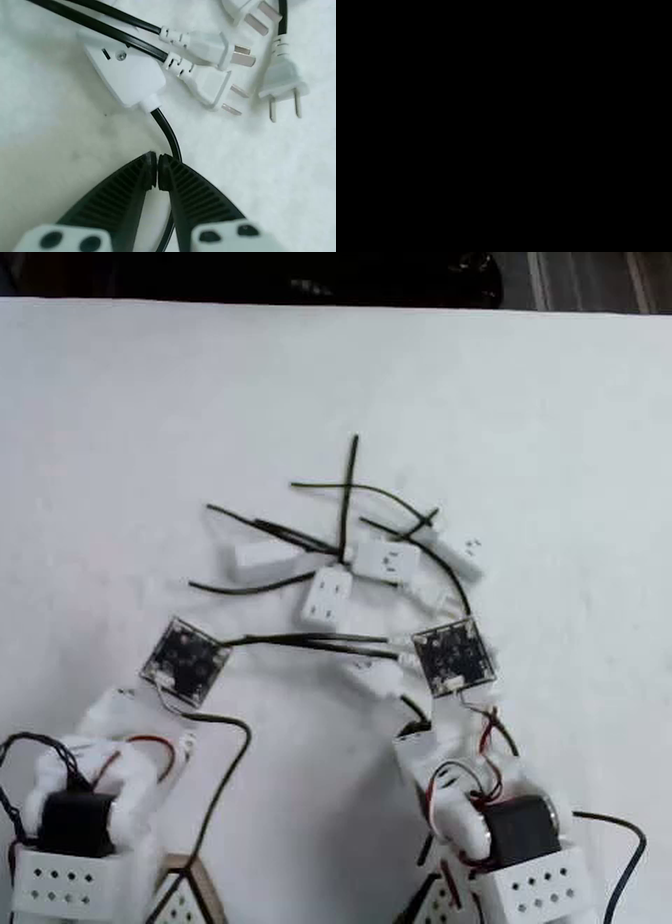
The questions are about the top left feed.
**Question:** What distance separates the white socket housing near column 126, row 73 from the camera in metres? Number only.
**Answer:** 0.119

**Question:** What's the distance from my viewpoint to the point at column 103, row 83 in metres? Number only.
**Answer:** 0.137

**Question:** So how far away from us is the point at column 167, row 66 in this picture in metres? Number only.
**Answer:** 0.126

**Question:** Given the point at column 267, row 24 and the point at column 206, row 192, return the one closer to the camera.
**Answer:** point at column 206, row 192

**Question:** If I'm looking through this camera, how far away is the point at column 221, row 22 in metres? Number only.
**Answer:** 0.140

